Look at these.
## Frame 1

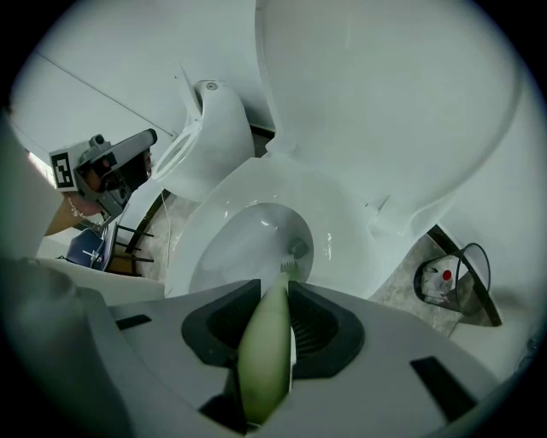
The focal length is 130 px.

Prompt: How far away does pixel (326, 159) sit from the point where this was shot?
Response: Roughly 23.3 centimetres.

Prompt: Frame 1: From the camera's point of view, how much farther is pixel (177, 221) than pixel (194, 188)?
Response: Roughly 31.2 centimetres.

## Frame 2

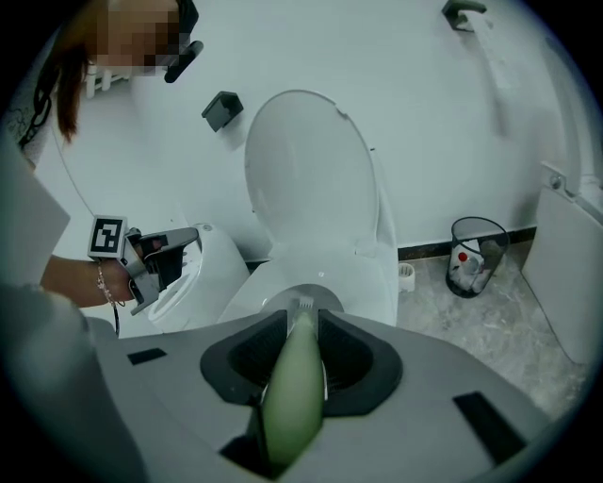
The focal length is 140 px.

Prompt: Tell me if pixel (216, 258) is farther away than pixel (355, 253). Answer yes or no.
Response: Yes.

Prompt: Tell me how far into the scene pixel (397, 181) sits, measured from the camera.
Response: Roughly 49.3 centimetres.

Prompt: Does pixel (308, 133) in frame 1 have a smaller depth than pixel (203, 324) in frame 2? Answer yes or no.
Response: Yes.

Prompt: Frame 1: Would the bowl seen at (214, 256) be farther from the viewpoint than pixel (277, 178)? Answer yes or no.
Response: Yes.

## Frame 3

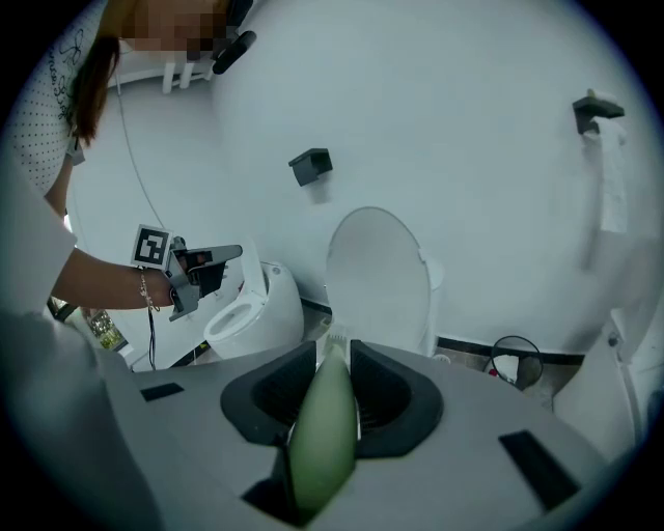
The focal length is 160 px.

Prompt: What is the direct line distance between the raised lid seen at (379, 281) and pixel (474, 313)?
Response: Roughly 54.3 centimetres.

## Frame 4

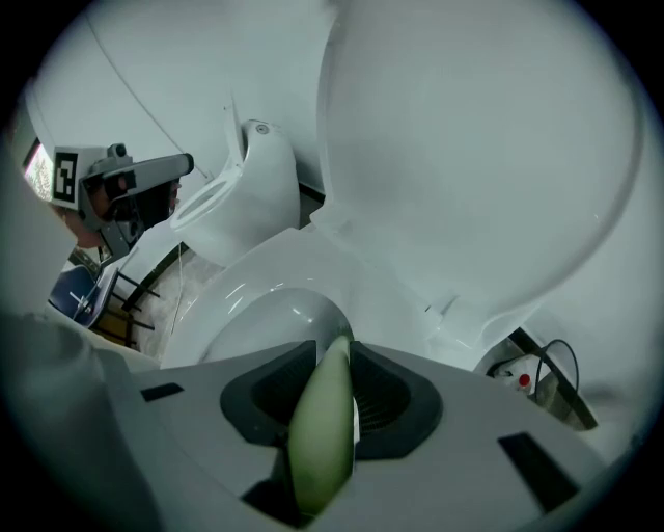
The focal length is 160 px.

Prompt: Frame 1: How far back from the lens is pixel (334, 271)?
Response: Roughly 17.4 centimetres.

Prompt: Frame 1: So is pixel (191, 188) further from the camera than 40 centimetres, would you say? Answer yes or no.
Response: Yes.

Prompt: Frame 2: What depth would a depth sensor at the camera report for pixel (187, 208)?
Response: Roughly 109.4 centimetres.

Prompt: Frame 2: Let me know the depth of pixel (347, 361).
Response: Roughly 6.9 centimetres.

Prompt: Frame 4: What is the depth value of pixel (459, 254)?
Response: Roughly 14.4 centimetres.

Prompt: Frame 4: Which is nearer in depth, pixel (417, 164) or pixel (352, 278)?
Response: Pixel (417, 164).

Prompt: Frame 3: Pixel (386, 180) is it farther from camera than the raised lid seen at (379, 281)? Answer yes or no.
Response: Yes.

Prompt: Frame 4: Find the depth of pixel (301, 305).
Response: Roughly 30.3 centimetres.

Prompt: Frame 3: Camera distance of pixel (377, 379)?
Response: Roughly 7.2 centimetres.

